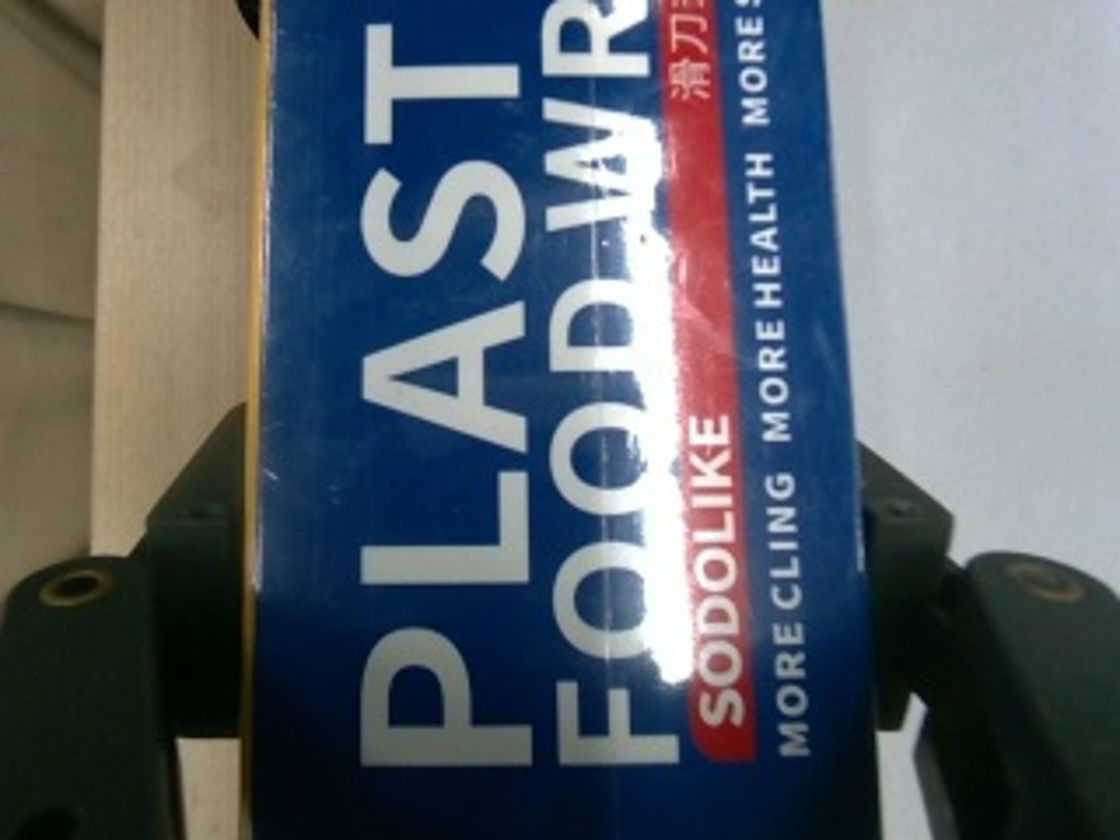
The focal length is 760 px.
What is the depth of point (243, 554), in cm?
7.7
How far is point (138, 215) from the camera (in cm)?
17.8
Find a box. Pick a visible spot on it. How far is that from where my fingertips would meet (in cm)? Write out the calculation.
Where the fingertips would meet: at (531, 463), depth ≈ 11.2 cm
Box: at (561, 621), depth ≈ 7.3 cm
Ahead = object depth − fingertip depth = 7.3 − 11.2 = -3.9 cm
Right of the fingertips ≈ 0.0 cm
Down from the fingertips ≈ 1.3 cm
Distance = √(ahead² + right² + down²) = √((-3.9)² + 0.0² + 1.3²) = 4.1 cm
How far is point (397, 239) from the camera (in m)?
0.078
